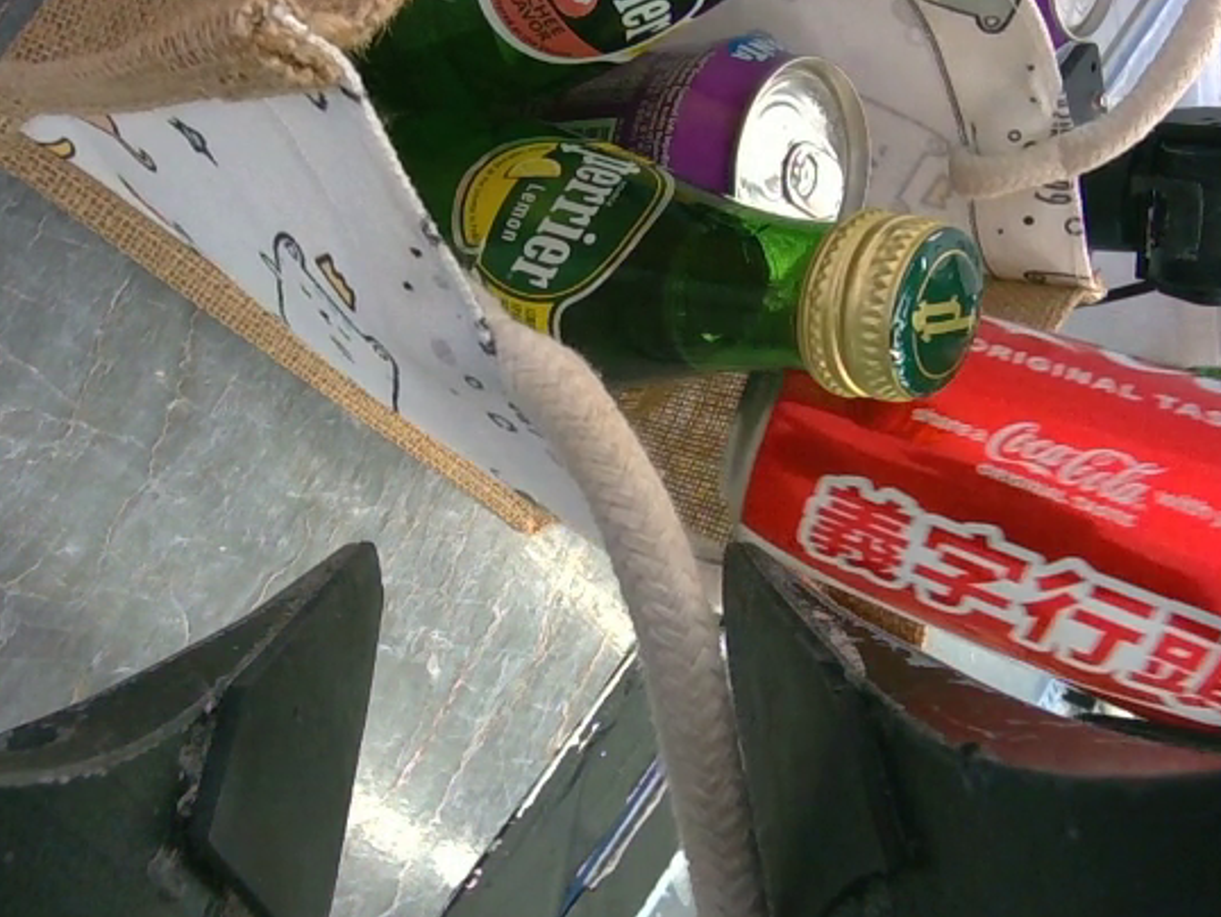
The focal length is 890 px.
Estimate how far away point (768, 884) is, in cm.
11.3
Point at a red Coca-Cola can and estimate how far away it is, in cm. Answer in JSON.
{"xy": [1063, 511], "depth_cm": 15.1}
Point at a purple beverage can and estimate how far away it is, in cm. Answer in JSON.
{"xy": [752, 123], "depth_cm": 19.8}
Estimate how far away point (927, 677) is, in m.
0.089
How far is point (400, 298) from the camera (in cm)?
12.6
